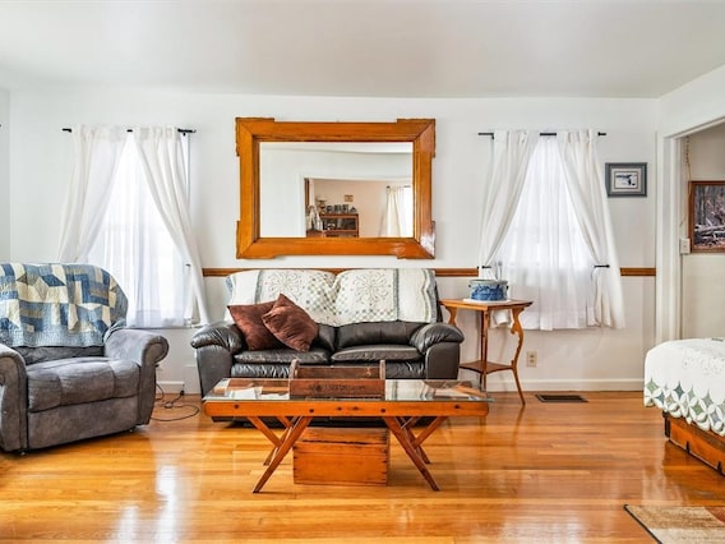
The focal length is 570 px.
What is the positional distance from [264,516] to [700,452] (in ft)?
7.42

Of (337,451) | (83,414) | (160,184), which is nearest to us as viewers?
(337,451)

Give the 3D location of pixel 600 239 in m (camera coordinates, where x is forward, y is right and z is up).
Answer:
(4.52, 1.90, 0.26)

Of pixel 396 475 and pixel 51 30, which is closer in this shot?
pixel 396 475

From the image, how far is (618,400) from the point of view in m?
4.30

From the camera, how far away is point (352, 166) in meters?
4.62

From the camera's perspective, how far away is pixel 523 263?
458 centimetres

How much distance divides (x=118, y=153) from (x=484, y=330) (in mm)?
3115

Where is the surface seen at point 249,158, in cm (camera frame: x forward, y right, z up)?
(457, -90, 90)

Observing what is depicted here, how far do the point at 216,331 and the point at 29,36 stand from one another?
2.05m

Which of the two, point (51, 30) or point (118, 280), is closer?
point (51, 30)

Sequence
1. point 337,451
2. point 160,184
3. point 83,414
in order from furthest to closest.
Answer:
1. point 160,184
2. point 83,414
3. point 337,451

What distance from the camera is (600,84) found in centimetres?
426

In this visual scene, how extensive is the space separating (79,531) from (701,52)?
4244 millimetres

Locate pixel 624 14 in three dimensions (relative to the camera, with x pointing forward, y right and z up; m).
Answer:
(2.98, 1.38, 1.35)

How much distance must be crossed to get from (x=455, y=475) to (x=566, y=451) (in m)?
0.76

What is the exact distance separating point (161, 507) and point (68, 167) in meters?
3.15

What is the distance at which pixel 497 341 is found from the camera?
183 inches

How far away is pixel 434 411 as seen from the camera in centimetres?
247

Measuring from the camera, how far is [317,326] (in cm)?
399

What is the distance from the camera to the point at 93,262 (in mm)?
4541

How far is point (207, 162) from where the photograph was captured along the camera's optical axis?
462cm
